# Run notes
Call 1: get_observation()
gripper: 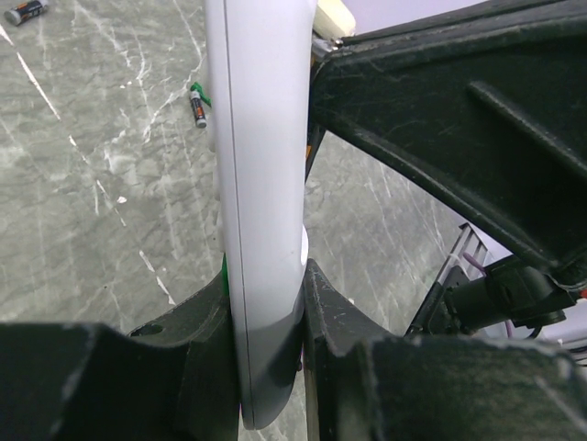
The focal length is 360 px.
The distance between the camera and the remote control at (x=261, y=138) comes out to 6.6 cm.
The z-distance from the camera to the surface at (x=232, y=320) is 9.1 cm.
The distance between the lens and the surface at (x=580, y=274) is 9.1 cm.
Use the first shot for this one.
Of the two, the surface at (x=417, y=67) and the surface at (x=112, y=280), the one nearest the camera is the surface at (x=417, y=67).
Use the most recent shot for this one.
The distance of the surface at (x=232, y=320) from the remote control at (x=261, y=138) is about 4.8 cm.
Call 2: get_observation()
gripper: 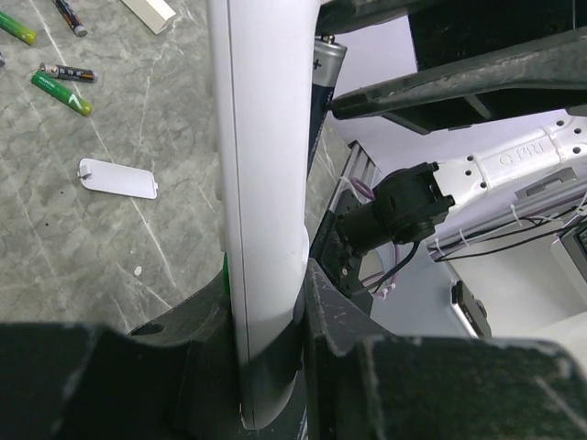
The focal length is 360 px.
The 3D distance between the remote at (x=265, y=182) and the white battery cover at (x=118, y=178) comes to 25.5 cm.
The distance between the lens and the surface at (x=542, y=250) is 82.7 cm.
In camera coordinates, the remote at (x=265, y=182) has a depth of 7.2 cm.
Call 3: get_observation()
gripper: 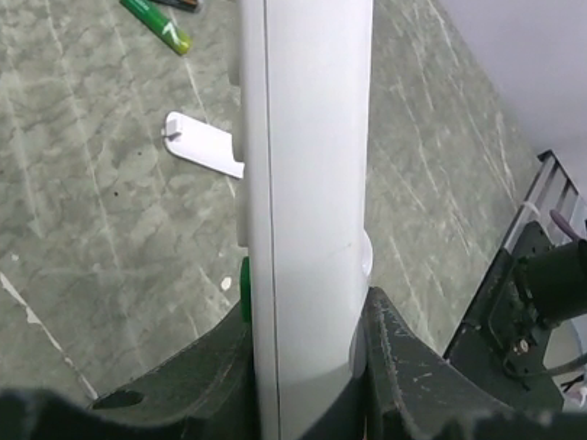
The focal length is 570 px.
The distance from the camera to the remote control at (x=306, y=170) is 7.8 cm.
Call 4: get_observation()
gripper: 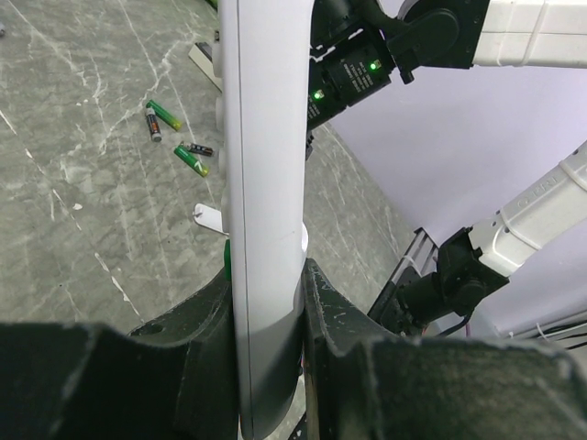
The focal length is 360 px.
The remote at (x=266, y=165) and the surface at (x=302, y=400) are 30.9 cm apart.
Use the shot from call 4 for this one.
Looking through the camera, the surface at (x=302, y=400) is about 32.8 cm away.
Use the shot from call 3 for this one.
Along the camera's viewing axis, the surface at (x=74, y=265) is 24.1 cm out.
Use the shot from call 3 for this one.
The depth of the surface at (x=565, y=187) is 70.2 cm.
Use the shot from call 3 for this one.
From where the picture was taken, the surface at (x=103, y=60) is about 29.6 cm away.
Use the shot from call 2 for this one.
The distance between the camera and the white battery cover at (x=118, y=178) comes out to 28.7 cm.
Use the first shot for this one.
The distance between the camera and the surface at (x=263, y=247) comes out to 7.9 cm.
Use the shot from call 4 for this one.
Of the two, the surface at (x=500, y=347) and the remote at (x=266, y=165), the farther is the remote at (x=266, y=165).
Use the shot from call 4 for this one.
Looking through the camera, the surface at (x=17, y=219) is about 25.0 cm away.
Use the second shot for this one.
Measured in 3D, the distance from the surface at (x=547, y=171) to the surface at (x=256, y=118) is 46.2 cm.
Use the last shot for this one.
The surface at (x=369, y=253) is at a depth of 57.2 cm.
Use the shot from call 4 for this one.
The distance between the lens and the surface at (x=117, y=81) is 39.7 cm.
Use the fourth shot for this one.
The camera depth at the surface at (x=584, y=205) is 37.7 cm.
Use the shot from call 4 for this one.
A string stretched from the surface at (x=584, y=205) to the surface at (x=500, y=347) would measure 45.3 cm.
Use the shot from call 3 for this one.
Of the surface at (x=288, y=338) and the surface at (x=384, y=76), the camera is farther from the surface at (x=384, y=76).
